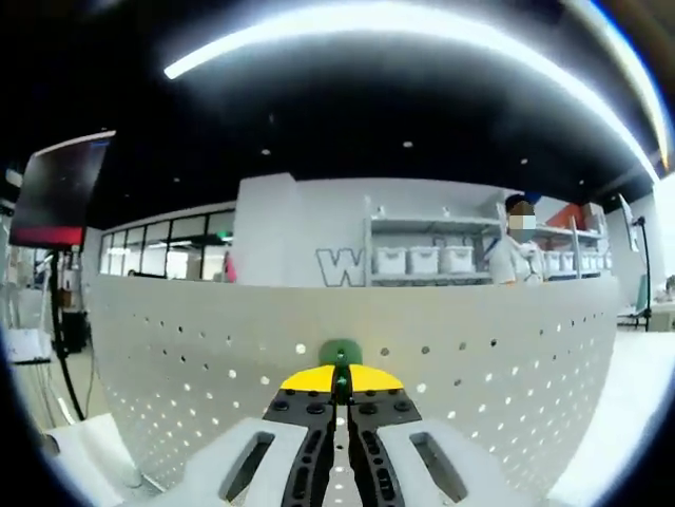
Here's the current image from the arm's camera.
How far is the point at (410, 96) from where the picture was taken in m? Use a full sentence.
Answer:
The point at (410, 96) has a depth from the camera of 1.59 m.
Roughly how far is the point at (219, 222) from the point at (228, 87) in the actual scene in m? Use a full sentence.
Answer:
The estimated distance from the point at (228, 87) to the point at (219, 222) is 2.53 m.
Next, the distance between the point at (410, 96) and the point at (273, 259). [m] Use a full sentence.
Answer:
A string stretched from the point at (410, 96) to the point at (273, 259) would measure 2.32 m.
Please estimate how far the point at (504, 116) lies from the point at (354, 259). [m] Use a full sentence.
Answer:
A straight line from the point at (504, 116) to the point at (354, 259) would be 2.47 m long.
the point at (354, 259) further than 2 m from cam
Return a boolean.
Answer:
true
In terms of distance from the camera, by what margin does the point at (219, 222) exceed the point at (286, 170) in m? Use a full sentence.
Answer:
Depth-wise, the point at (219, 222) exceeds the point at (286, 170) by 0.70 m.
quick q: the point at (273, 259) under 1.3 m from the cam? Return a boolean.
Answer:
false
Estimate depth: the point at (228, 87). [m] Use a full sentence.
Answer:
From the look of it, the point at (228, 87) is 1.43 m from the camera.
